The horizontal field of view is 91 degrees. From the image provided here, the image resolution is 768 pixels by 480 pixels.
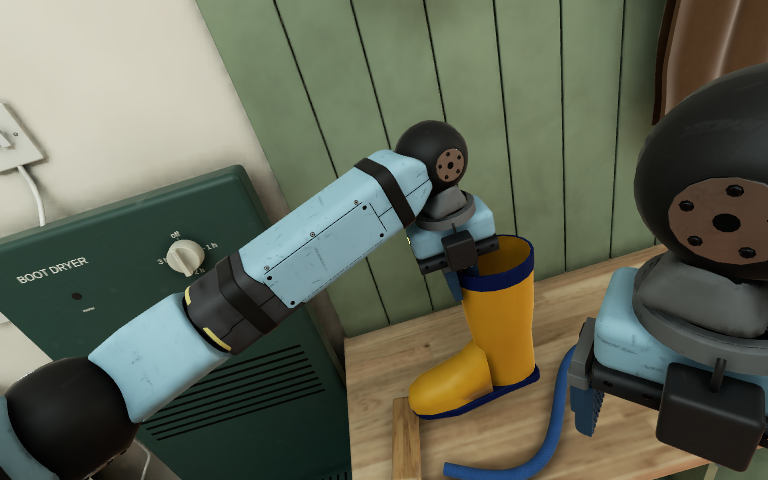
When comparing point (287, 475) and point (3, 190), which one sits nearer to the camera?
point (3, 190)

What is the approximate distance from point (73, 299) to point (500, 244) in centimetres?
68.2

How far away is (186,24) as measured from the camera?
53.1cm

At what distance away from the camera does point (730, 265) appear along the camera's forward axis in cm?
12.9

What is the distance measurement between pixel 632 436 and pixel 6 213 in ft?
3.40

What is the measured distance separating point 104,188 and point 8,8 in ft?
0.84

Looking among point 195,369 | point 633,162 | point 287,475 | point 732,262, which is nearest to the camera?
point 732,262

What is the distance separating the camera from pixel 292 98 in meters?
0.58

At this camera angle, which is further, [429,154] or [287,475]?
[287,475]

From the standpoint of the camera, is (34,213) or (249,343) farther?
(34,213)

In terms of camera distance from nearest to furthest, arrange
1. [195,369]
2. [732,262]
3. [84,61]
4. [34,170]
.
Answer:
[732,262] < [195,369] < [84,61] < [34,170]

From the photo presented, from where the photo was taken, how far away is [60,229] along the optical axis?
1.848ft

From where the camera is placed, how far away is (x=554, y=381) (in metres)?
0.64

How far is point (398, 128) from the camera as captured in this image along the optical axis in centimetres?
63.0

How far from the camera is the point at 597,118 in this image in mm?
669

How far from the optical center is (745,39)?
1.790 feet

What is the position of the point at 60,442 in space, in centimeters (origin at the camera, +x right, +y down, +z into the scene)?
(-23.7, 14.8, 27.6)

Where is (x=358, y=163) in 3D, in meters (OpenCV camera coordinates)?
(-0.026, -0.078, 0.383)

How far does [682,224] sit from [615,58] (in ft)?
2.08

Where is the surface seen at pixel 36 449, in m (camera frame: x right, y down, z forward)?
(-0.249, 0.150, 0.270)

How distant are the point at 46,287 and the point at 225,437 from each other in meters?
0.47

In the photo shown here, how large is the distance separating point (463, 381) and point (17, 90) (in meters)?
0.77

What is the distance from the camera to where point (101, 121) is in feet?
1.89
